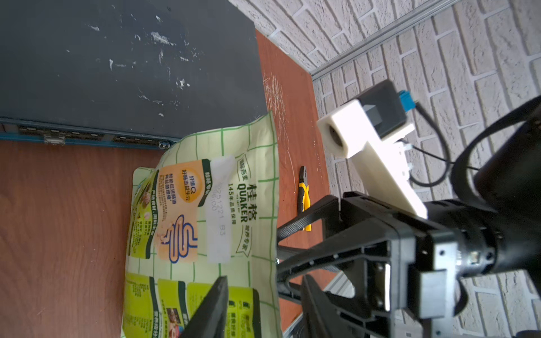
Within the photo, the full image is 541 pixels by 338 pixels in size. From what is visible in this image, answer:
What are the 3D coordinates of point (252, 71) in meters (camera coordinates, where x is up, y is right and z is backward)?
(0.200, -0.029, -0.393)

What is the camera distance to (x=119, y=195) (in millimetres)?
231

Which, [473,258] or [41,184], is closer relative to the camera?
[473,258]

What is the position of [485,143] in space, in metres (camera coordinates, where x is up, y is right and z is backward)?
(0.075, 0.565, -0.488)

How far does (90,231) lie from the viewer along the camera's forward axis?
207mm

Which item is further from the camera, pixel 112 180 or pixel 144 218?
pixel 112 180

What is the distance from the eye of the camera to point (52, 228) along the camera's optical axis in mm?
186

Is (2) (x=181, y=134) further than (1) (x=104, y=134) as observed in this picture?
Yes

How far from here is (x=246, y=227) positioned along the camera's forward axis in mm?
126

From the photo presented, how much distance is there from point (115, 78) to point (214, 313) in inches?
9.90

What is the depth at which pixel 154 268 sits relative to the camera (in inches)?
6.13

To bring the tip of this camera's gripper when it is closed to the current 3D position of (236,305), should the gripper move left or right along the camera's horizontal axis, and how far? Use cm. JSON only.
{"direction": "left", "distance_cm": 1.9}

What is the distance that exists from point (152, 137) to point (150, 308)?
16.9 centimetres

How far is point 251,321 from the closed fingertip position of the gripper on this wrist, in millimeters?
37

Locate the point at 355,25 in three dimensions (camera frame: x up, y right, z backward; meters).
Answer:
(0.441, 0.283, -0.601)

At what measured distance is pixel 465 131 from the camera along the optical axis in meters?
0.509

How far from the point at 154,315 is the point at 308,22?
702mm

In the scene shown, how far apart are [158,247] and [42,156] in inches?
6.20

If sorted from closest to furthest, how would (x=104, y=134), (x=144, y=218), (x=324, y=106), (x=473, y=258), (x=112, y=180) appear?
(x=473, y=258), (x=144, y=218), (x=104, y=134), (x=112, y=180), (x=324, y=106)

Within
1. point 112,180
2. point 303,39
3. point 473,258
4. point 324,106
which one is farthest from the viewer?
point 324,106

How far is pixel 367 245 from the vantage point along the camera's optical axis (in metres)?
0.110

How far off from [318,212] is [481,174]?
4.67 inches

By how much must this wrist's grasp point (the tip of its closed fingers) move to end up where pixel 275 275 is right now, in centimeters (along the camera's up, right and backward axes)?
(-0.2, 0.5, -1.0)

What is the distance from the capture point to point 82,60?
19.2 centimetres

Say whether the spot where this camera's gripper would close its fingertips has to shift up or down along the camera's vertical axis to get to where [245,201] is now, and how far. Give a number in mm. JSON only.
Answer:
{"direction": "up", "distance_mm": 33}

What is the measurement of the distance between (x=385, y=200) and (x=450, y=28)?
691 millimetres

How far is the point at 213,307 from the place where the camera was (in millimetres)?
72
